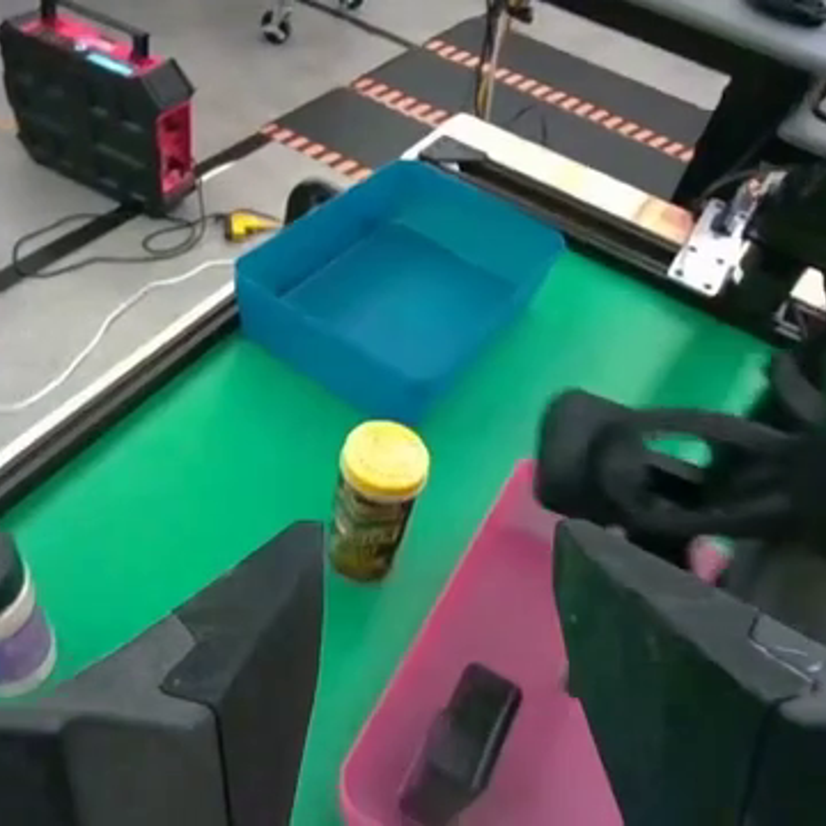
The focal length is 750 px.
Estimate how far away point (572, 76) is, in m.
3.117
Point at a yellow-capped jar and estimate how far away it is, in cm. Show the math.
Pixel: (384, 450)
Opposite edges: (336, 491), (412, 510)
Apparent span = sqrt((412 - 336)^2 + (510 - 491)^2) = 78 px
True span ≈ 4.5 cm
Distance = focal length * true span / apparent span = 750 * 4.5 / 78 = 43.3 cm
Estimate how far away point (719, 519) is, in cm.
27.7
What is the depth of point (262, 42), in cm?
296.8
